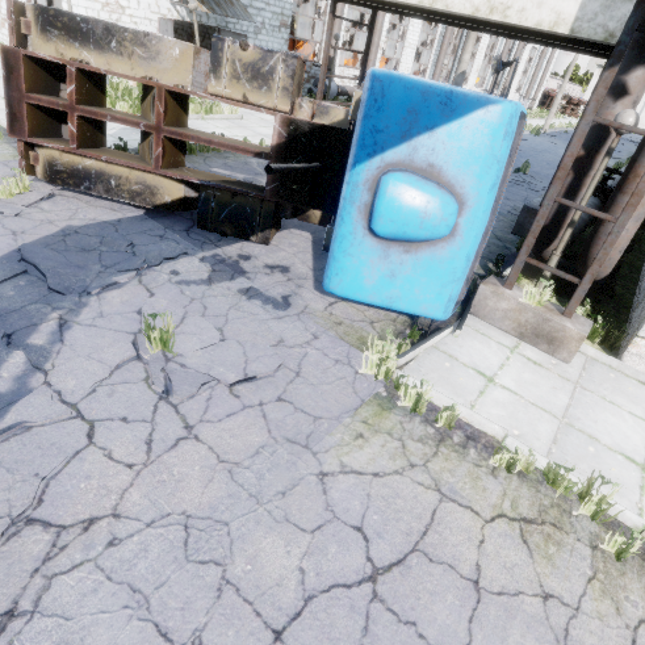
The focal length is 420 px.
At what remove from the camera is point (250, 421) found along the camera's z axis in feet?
14.8

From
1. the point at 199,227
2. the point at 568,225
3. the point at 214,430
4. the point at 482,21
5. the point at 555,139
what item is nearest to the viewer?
the point at 214,430

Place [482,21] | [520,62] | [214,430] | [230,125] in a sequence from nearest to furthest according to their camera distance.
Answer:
[214,430]
[482,21]
[230,125]
[520,62]

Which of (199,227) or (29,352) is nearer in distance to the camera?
(29,352)

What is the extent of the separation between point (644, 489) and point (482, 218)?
11.9 ft

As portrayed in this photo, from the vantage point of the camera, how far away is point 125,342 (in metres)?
5.18

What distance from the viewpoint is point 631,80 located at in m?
5.45

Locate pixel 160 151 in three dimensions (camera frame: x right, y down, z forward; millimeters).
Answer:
(-2708, -2903, 7272)

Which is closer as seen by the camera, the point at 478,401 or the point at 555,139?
the point at 478,401

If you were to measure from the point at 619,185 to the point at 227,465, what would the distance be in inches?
264

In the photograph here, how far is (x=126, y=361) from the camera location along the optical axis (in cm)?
493

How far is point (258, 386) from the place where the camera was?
194 inches

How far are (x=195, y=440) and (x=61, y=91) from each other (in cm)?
737

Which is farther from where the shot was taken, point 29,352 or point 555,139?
point 555,139

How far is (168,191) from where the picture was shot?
7.88 meters

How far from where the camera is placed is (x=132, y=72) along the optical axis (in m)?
7.05

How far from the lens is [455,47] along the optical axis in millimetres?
35760

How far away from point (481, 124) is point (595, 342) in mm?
4558

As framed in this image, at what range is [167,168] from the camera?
25.0 feet

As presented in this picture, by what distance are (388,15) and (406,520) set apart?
31.6m

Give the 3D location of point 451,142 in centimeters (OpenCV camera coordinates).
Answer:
(149, -208, 468)

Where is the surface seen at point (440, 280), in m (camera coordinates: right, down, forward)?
(1.56, -0.55, 5.38)

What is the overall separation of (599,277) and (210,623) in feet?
24.3
